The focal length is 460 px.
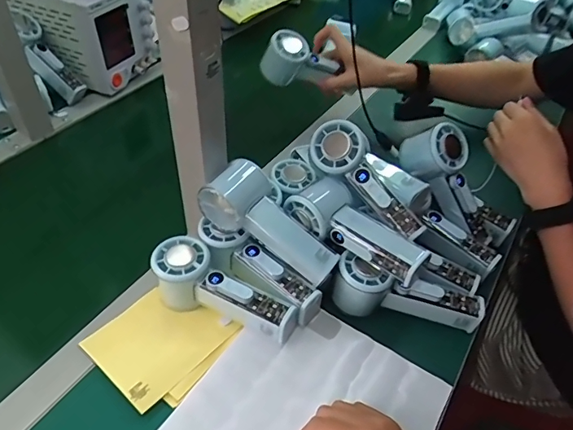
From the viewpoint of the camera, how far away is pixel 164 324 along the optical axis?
18.37 inches

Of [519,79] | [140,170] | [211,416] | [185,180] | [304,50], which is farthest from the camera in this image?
[140,170]

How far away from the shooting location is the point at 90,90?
75.8 cm

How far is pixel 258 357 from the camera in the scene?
0.438m

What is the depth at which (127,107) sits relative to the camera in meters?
0.790

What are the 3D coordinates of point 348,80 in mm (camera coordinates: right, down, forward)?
(91, -197, 666)

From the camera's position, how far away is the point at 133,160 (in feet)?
2.738

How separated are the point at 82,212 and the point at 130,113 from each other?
0.213m

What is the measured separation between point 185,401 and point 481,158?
1.509ft

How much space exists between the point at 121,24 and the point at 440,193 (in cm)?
51.2

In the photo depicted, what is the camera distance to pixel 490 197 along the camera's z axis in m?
0.630

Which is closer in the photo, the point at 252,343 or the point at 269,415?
the point at 269,415

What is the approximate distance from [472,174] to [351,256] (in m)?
0.263

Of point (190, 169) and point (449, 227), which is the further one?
point (449, 227)

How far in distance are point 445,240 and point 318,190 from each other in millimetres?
161

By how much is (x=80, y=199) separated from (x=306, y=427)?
0.650m

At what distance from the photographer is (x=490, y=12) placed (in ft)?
3.594

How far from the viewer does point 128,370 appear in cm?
42.7

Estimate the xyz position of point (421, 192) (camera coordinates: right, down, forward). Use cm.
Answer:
(15.2, -2.5, 51.4)

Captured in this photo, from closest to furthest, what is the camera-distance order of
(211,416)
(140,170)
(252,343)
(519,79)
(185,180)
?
1. (211,416)
2. (252,343)
3. (185,180)
4. (519,79)
5. (140,170)

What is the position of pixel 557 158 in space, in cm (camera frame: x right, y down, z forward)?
(32.0, -6.7, 54.0)

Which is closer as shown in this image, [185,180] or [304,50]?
[185,180]

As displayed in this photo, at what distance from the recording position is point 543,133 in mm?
541
